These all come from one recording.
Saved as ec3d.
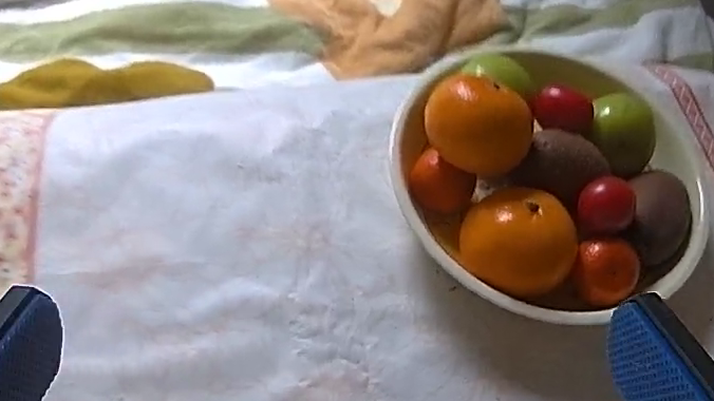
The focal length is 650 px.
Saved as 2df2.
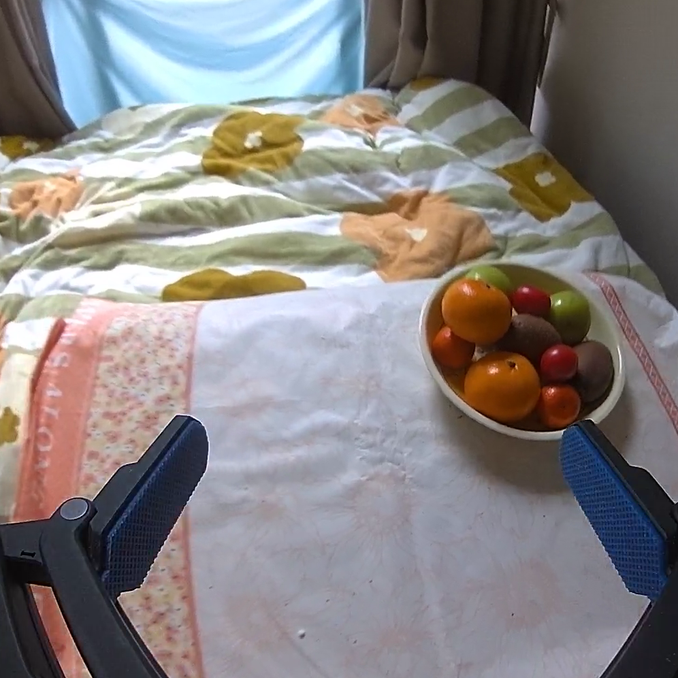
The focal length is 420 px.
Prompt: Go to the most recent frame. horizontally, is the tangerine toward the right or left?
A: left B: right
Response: B

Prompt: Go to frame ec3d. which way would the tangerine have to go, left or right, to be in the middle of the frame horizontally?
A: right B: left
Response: B

